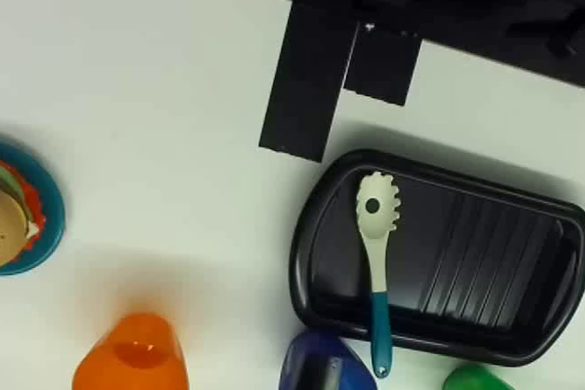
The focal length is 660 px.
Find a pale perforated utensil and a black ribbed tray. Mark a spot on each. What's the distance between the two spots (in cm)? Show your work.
Pale perforated utensil: pixel (378, 202), depth ≈ 52.8 cm
Black ribbed tray: pixel (490, 243), depth ≈ 56.4 cm
Gap in the image plane ≈ 10.0 cm
Depth gap = 56.4 − 52.8 = 3.6 cm
Straight-line distance = √(gap in the image plane² + depth gap²) = √(10.0² + 3.6²) = 10.6 cm
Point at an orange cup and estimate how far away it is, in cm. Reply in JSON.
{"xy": [130, 377], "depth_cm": 53.1}
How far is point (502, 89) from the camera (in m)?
0.522
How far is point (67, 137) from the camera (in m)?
0.473
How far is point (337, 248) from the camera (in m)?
0.540
